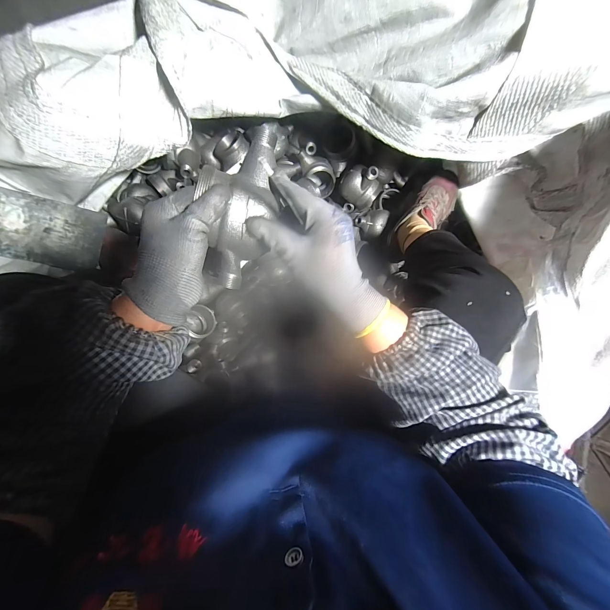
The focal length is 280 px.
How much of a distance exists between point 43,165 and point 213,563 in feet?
1.85

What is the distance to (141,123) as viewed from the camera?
1.414 feet

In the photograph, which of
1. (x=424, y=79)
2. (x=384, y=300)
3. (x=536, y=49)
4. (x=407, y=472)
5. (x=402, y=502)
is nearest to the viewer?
(x=402, y=502)

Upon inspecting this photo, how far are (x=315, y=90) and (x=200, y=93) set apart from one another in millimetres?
200

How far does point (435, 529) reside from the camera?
18.4cm

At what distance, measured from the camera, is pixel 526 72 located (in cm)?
34.8

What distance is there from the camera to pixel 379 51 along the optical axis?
1.512ft

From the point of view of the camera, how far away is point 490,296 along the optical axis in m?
0.29

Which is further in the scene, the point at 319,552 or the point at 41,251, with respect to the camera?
the point at 41,251

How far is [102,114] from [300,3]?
372 millimetres

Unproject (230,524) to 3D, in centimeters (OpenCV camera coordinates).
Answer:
(-4.9, 14.3, 18.4)

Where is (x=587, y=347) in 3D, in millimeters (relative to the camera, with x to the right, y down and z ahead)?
(421, 64, 423)

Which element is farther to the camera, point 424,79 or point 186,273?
point 424,79

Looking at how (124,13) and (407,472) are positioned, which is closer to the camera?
(407,472)

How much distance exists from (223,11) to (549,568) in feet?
2.58

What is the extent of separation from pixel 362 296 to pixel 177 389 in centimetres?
25.6

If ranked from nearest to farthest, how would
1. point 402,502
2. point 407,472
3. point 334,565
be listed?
point 334,565 → point 402,502 → point 407,472

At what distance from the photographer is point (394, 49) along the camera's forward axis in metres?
0.45

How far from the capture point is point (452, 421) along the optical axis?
10.08 inches

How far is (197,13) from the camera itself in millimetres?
486

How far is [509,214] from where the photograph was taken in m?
0.64

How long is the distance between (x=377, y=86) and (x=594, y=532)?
55.0 cm

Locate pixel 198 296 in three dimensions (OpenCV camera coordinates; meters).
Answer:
(-0.097, -0.008, 0.258)
